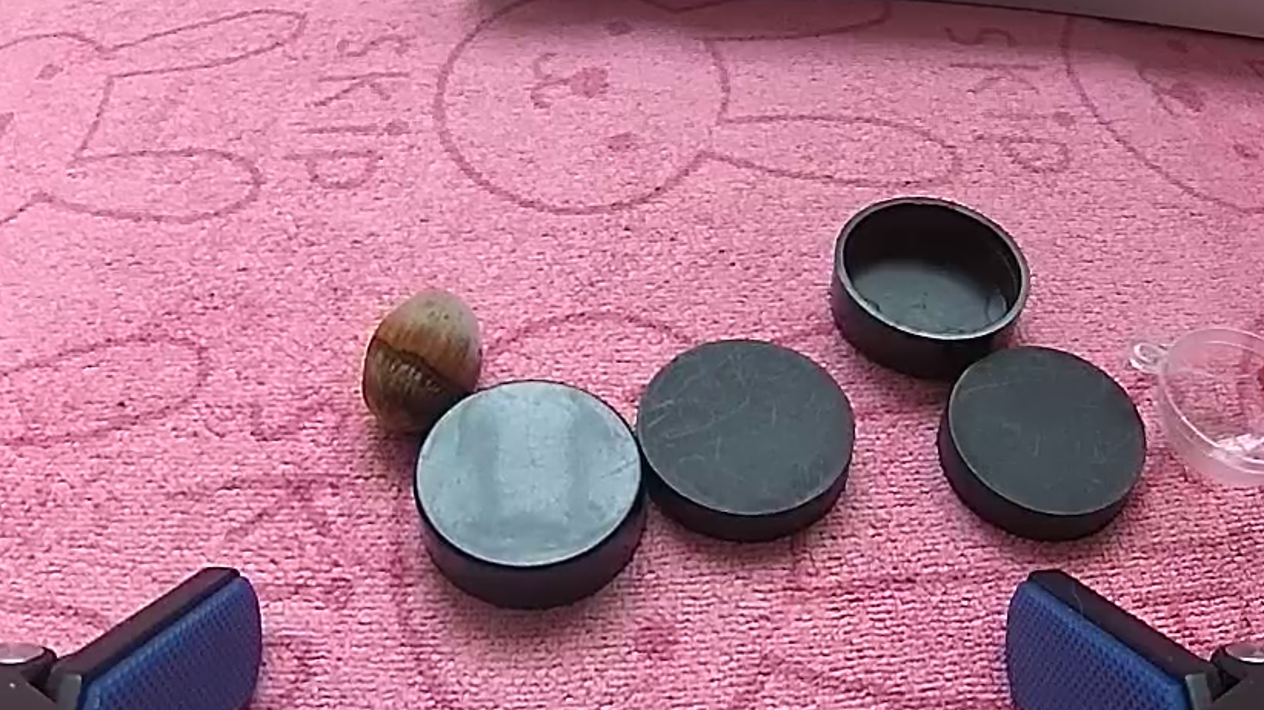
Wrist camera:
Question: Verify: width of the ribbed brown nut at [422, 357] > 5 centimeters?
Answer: no

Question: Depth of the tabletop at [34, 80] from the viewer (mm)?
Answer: It's roughly 255 millimeters from the lens.

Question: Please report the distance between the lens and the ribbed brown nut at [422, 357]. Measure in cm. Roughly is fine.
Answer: Somewhere near 18 centimeters.

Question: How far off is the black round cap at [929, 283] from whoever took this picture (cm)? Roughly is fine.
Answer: About 20 centimeters from the camera.

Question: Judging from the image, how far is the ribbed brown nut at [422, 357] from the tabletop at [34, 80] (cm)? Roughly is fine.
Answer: Around 16 centimeters.

